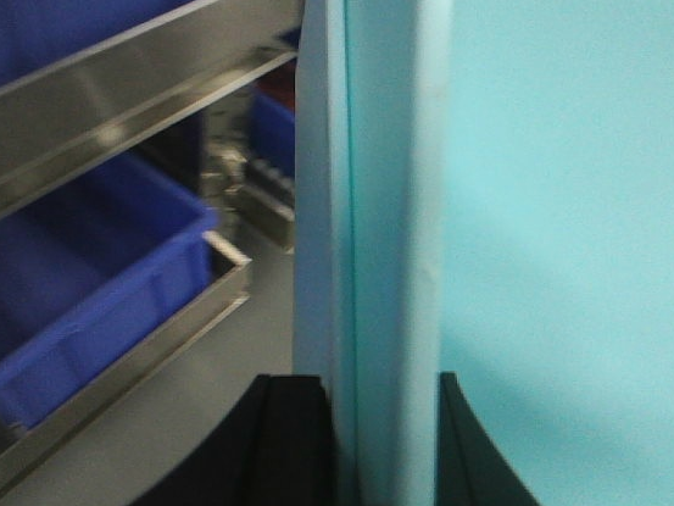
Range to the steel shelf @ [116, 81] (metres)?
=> 0.490
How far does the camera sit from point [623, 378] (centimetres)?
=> 19.1
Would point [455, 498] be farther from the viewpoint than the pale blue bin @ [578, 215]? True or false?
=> False.
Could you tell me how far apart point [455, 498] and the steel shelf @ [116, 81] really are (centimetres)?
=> 49.0
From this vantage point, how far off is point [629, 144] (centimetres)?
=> 18.5
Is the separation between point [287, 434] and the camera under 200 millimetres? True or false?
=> True.
